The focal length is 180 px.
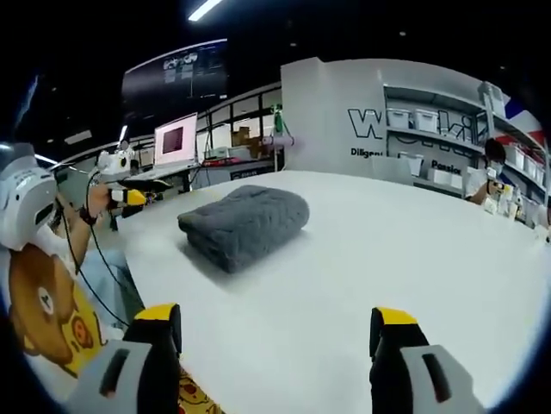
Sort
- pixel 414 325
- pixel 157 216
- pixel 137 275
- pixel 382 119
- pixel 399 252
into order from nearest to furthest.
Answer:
pixel 414 325, pixel 137 275, pixel 399 252, pixel 157 216, pixel 382 119

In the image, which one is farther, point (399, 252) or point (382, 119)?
point (382, 119)

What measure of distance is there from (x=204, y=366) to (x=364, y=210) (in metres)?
0.499

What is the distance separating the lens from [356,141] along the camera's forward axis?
2362mm

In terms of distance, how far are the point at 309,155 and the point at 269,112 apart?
1.638 meters

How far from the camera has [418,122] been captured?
1.272 metres

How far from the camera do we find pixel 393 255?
0.260m

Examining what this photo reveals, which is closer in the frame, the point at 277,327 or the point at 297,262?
the point at 277,327

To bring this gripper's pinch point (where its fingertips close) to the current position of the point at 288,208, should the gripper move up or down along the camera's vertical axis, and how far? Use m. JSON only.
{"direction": "up", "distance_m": 0.076}

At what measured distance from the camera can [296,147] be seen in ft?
9.386

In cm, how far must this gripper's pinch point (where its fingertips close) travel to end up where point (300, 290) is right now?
9.0

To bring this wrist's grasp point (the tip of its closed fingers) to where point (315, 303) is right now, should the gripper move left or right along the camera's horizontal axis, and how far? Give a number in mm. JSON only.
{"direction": "right", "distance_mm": 33}

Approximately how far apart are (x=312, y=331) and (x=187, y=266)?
0.209 metres

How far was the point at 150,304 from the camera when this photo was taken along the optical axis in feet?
0.569

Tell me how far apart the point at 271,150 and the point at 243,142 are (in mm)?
514

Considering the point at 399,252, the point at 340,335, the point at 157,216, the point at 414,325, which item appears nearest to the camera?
the point at 414,325

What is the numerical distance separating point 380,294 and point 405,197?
62.8 cm

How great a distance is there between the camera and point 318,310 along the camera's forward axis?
0.582ft

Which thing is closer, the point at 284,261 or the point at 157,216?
the point at 284,261

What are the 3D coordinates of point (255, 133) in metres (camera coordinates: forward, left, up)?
(3.913, 0.511, 2.076)

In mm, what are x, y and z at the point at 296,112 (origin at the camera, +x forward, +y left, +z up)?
(2636, -328, 1816)

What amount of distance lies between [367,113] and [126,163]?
9.382 ft

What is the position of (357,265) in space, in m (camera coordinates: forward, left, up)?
(0.248, -0.121, -0.066)

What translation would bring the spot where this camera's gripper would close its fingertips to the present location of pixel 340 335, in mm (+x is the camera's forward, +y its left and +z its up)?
(15, -50, -56)

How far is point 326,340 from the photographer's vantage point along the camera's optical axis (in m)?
0.141

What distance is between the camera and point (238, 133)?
2812 millimetres

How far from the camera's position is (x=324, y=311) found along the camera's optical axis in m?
0.176
